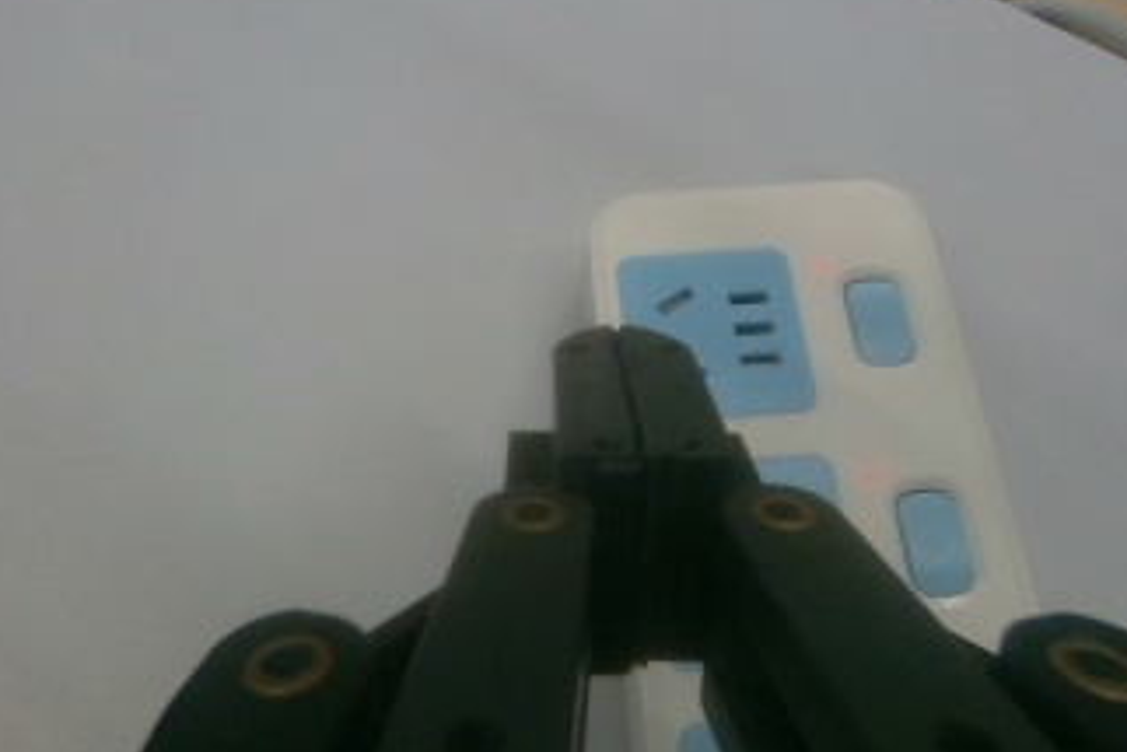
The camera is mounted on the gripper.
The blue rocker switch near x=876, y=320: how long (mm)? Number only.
18

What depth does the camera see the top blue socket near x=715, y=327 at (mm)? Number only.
146

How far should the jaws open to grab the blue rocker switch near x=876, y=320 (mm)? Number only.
11

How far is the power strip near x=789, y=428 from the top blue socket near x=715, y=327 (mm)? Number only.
23

